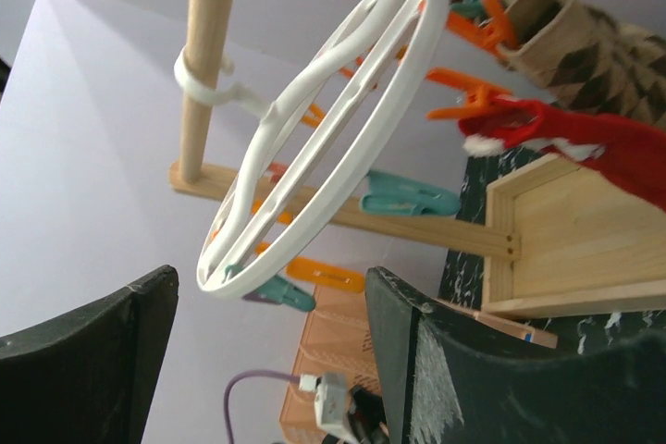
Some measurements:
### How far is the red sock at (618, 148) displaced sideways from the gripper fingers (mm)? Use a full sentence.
The lateral shift required before the jaws line up with the red sock at (618, 148) is 249 millimetres right.

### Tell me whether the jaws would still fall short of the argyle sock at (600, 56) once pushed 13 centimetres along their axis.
yes

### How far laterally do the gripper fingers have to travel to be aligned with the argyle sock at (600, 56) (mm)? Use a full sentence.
The arm's lateral step to align the jaws with the argyle sock at (600, 56) is 231 millimetres right.

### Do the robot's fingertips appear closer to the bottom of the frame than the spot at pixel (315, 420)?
No.

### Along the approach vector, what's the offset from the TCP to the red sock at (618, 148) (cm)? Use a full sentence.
The forward offset of the red sock at (618, 148) from the gripper's fingertips along the gripper's pointing direction is 14.4 centimetres.

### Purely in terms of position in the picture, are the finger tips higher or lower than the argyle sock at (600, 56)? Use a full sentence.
In the picture, the finger tips appear lower than the argyle sock at (600, 56).

